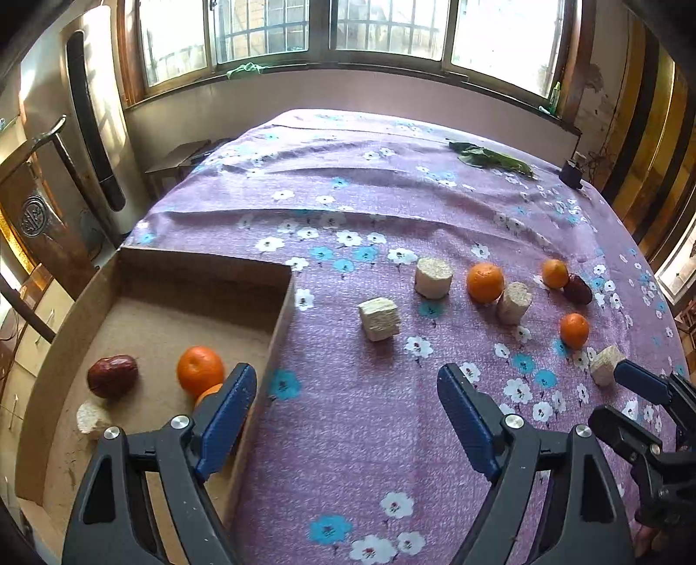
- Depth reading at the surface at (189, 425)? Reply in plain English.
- The surface at (189, 425) sits about 0.066 m away.
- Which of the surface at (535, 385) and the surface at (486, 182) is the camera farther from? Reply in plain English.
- The surface at (486, 182), it's more distant.
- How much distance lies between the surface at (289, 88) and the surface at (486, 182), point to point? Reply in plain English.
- Around 1.141 m, point to point.
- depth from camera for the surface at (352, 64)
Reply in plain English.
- I'd say 0.872 m.
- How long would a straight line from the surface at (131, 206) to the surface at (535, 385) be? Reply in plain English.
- Just about 2.056 m.
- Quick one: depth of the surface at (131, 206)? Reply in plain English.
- Around 1.279 m.
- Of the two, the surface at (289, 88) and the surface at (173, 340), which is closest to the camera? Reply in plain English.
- Going with the surface at (173, 340).
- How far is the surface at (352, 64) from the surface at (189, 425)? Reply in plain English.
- My estimate is 1.342 m.
